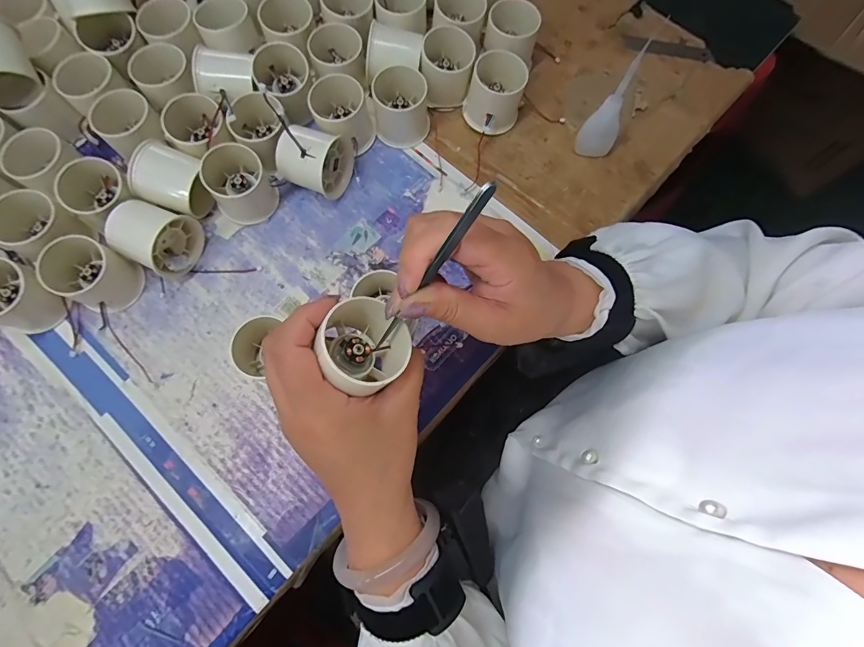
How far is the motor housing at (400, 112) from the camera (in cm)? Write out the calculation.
Edge pixels: (400, 65), (400, 149)
True size ~ 8.2 cm
Apparent size = 149 - 65 = 84 px
Focal length ~ 410 px
Distance from the camera = focal length * true size / apparent size = 410 * 8.2 / 84 = 40.0 cm
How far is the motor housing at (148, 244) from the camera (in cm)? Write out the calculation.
Edge pixels: (108, 215), (200, 258)
True size ~ 9.0 cm
Apparent size = sqrt((200 - 108)**2 + (258 - 215)**2) = 102 px
Distance from the camera = focal length * true size / apparent size = 410 * 9.0 / 102 = 36.2 cm
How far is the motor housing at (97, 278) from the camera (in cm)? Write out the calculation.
Edge pixels: (41, 251), (141, 294)
True size ~ 9.6 cm
Apparent size = sqrt((141 - 41)**2 + (294 - 251)**2) = 109 px
Distance from the camera = focal length * true size / apparent size = 410 * 9.6 / 109 = 36.1 cm
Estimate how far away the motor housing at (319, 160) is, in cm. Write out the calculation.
Edge pixels: (275, 152), (353, 172)
True size ~ 7.4 cm
Apparent size = sqrt((353 - 275)**2 + (172 - 152)**2) = 81 px
Distance from the camera = focal length * true size / apparent size = 410 * 7.4 / 81 = 37.5 cm
